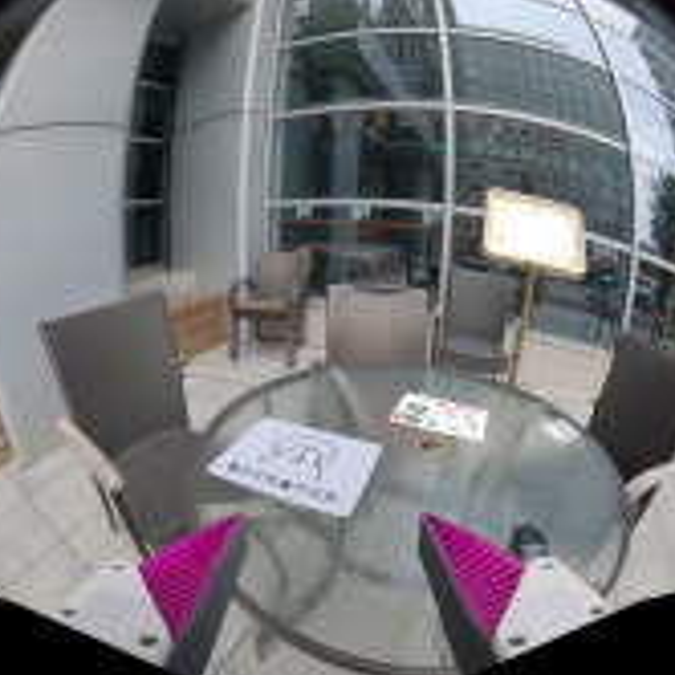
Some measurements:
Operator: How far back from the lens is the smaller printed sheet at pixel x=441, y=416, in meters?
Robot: around 0.783 m
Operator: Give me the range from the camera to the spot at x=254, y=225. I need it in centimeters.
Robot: around 342.1 cm
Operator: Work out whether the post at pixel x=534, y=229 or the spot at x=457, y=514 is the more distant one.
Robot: the post at pixel x=534, y=229
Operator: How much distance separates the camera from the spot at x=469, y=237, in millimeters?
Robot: around 2890 mm
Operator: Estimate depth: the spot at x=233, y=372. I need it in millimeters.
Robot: around 2928 mm
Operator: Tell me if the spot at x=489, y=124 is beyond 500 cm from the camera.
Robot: no
